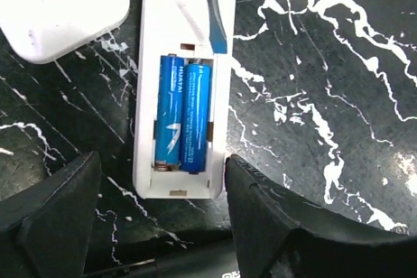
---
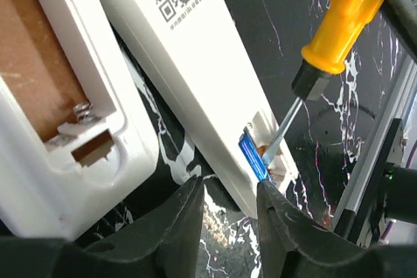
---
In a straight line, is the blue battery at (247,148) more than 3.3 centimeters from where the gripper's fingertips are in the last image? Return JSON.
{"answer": false}
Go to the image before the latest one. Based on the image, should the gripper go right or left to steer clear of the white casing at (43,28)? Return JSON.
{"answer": "right"}
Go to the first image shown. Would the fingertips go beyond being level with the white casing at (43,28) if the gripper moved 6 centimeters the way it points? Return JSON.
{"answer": true}
